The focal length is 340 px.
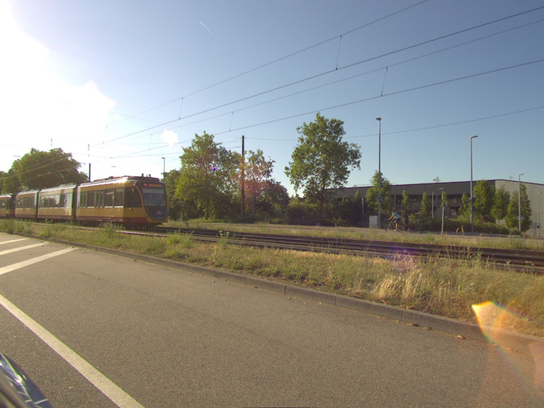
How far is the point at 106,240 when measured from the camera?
527 inches

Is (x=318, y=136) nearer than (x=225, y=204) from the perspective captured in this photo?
Yes

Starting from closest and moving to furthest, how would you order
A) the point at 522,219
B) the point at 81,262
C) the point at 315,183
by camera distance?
the point at 81,262
the point at 315,183
the point at 522,219

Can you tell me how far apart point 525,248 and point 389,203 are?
108 feet

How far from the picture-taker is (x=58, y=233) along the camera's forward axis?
18164 mm

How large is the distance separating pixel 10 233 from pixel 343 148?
27.9m

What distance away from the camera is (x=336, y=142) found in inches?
1298

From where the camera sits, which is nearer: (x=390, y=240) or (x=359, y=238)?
(x=390, y=240)

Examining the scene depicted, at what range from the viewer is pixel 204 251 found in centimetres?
992

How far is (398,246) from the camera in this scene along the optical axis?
43.7 feet

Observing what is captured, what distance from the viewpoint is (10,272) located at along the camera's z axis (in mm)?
8215

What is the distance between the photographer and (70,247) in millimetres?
13660

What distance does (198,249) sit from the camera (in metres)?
10.5

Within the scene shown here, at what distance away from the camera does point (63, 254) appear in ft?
37.8

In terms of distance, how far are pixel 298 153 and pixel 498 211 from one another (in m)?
27.7

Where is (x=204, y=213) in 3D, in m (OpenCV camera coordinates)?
(-12.61, 1.74, 63.59)

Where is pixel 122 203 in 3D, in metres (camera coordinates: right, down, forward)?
(-13.00, -0.06, 29.89)

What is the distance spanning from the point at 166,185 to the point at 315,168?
1720cm

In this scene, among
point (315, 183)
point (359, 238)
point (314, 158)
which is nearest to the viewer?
point (359, 238)

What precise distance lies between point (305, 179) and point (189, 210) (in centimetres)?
3834

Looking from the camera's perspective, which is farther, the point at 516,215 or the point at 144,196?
the point at 516,215

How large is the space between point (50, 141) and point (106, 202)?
28.0ft

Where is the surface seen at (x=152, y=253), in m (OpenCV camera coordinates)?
(-3.45, 1.37, 9.92)
